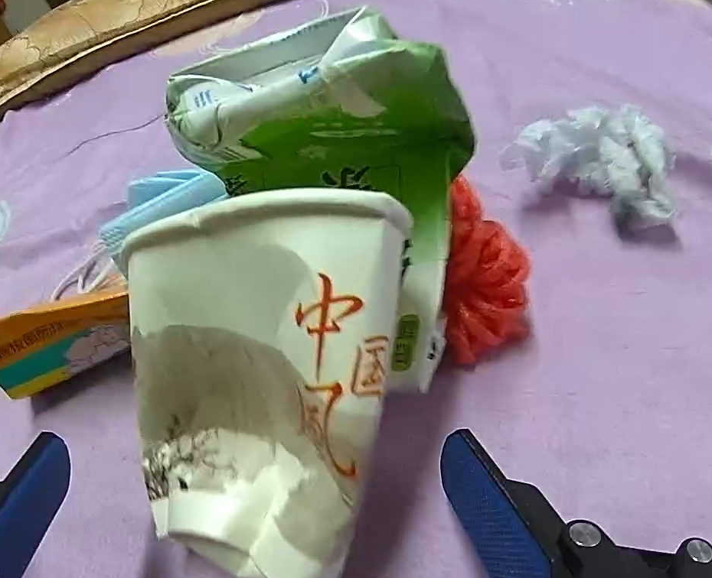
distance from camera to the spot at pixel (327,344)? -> about 9.1 centimeters
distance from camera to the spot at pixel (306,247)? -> about 9.2 centimeters
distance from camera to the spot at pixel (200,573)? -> about 11.7 centimeters
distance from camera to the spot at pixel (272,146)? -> about 11.7 centimeters
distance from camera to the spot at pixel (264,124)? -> about 10.6 centimeters
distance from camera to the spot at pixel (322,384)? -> about 9.1 centimeters
